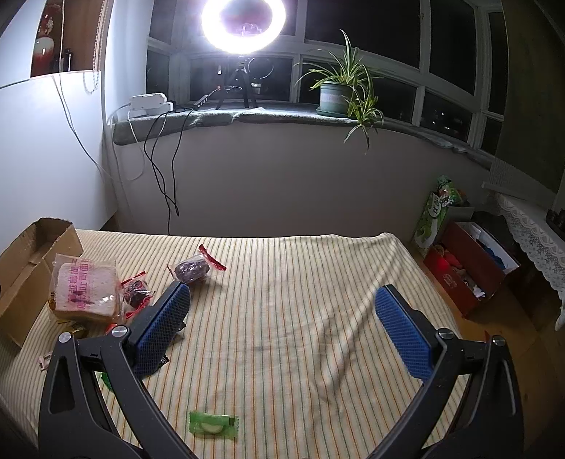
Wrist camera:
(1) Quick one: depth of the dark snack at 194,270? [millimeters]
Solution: 283 millimeters
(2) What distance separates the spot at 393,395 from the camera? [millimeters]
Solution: 169 millimeters
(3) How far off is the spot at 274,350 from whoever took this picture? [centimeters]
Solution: 22 centimeters
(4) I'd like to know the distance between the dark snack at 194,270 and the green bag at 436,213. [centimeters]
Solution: 81 centimeters
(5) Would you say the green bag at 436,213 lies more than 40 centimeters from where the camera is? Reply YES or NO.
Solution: YES
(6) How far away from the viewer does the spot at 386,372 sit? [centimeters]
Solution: 19 centimeters
